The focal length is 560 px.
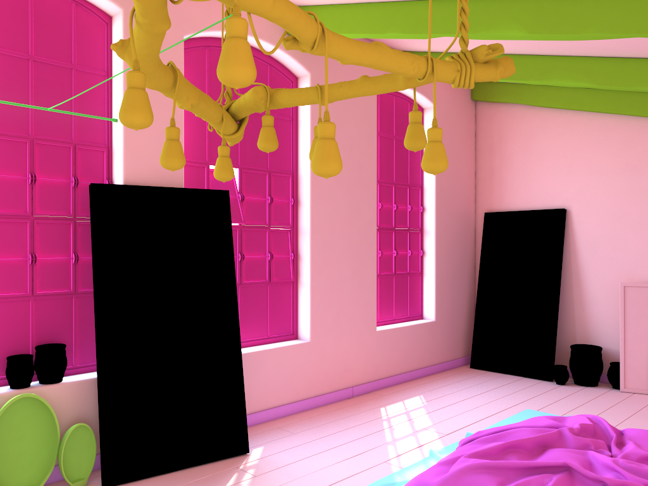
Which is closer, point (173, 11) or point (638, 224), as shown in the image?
point (173, 11)

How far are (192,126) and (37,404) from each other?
265 centimetres

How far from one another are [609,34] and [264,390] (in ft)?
13.5

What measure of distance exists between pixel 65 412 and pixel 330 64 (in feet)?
14.0

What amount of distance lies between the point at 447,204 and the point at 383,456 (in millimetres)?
4102

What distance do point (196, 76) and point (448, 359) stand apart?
5.01 metres

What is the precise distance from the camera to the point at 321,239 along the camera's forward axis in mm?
6026

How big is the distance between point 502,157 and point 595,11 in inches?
177

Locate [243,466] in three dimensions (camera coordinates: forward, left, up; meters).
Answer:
(4.37, 0.62, -1.69)

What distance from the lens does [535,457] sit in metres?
3.61

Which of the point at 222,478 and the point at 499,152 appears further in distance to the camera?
the point at 499,152

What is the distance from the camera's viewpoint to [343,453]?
4.64 metres

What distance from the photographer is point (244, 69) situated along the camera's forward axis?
1398 millimetres

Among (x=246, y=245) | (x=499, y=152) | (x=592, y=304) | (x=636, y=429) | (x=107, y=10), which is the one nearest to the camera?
(x=636, y=429)

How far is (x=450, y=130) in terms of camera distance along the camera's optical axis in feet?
25.5

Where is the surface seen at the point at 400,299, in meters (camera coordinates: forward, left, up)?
(7.37, -1.01, -0.66)

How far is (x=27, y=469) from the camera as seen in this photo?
3884mm

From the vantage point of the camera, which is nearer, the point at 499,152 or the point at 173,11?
the point at 173,11

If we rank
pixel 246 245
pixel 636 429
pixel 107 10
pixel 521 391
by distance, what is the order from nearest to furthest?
pixel 636 429 < pixel 107 10 < pixel 246 245 < pixel 521 391

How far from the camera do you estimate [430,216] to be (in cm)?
760

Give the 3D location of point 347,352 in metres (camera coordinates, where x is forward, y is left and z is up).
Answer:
(6.32, -0.26, -1.16)

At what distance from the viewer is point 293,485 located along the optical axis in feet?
13.2

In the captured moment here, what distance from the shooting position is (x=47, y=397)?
4.06 m
